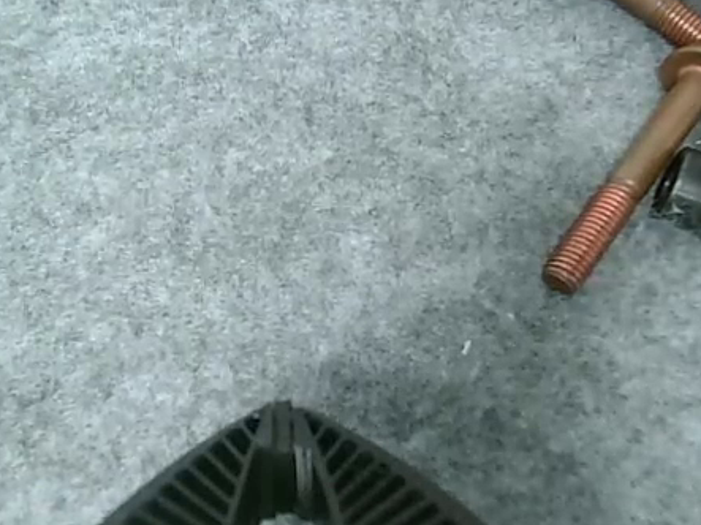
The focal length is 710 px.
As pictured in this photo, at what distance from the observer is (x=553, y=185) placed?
0.182 metres

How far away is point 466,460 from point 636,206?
7.3cm

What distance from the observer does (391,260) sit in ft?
0.571

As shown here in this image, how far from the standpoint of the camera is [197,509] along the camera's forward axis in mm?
100

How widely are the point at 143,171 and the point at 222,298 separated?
0.137ft

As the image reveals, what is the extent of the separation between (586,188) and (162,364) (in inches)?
4.42

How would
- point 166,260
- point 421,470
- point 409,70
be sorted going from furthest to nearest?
1. point 409,70
2. point 166,260
3. point 421,470

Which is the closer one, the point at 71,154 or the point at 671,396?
the point at 671,396

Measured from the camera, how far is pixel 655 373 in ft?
0.531

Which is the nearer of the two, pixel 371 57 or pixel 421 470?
pixel 421 470

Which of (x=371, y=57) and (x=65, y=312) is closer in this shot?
(x=65, y=312)

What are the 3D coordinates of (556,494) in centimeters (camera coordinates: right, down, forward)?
(4.4, 4.9, 15.1)

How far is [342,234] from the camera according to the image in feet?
0.581

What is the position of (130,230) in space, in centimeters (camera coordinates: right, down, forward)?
(-5.5, -0.8, 17.8)

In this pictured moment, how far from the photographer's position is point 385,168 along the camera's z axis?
7.27 inches

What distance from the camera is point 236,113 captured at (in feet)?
0.631

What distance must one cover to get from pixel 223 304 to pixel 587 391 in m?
0.086

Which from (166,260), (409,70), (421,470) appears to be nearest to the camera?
(421,470)

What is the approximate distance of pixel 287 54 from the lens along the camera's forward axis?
0.200 metres

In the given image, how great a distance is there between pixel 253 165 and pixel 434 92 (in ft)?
0.171

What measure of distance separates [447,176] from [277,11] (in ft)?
0.232

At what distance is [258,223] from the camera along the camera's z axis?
17.9 centimetres

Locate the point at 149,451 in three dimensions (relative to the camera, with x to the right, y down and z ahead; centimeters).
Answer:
(-4.5, 4.2, 15.6)
